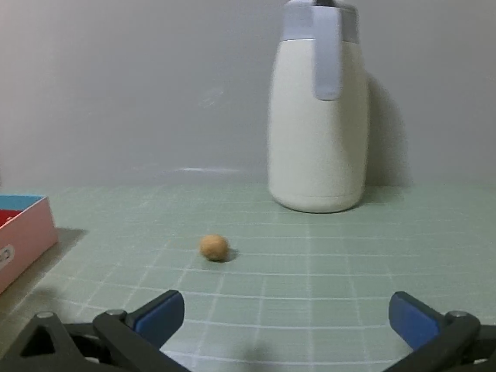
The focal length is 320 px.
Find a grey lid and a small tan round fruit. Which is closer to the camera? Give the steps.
Grey lid: at (298, 21), depth ≈ 33.2 cm
Small tan round fruit: at (213, 246), depth ≈ 29.5 cm
Depths: 29.5 < 33.2
Answer: small tan round fruit
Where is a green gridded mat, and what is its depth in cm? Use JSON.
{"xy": [339, 270], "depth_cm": 29.6}
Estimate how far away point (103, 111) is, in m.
0.507
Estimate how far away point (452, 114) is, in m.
0.470
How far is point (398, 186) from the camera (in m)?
0.514
